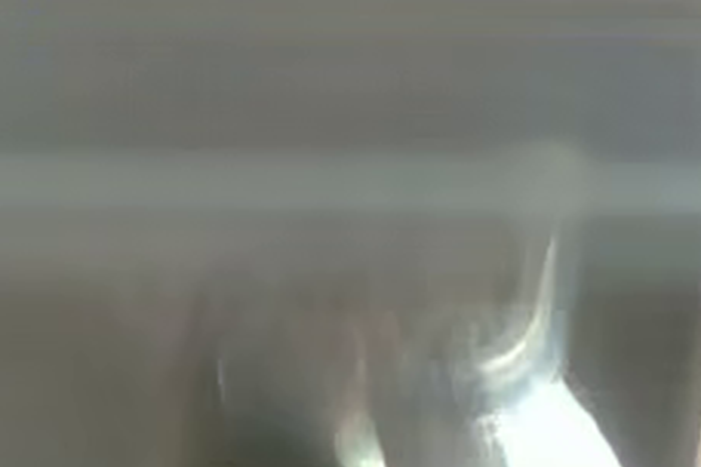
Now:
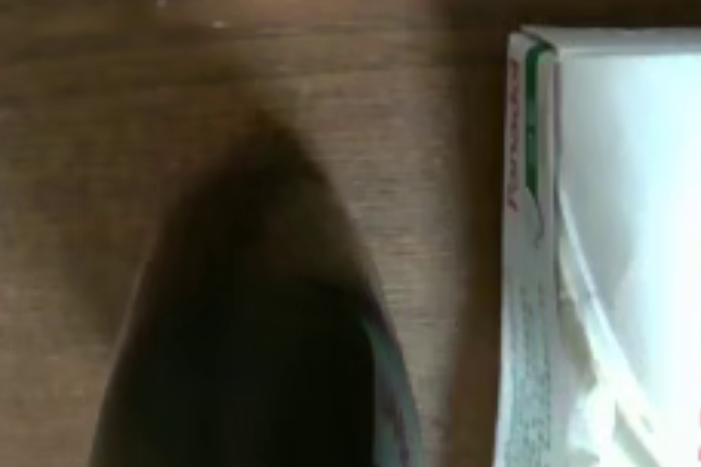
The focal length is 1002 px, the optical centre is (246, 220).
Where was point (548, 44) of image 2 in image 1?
out of view
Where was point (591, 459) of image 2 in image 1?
out of view
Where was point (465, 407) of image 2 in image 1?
out of view
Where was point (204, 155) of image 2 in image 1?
out of view
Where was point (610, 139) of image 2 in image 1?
out of view
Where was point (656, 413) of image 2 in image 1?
out of view
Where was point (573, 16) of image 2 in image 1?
out of view
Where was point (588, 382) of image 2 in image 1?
out of view
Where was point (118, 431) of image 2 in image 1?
on the gripper
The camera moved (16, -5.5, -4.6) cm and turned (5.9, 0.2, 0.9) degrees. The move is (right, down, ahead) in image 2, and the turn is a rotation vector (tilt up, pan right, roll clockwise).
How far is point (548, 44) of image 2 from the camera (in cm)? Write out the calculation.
Same point in image 1: out of view, so can't triangulate
Estimated depth: about 12.6 cm
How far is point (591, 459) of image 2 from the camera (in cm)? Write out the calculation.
Same point in image 1: out of view, so can't triangulate
Estimated depth: about 13.5 cm
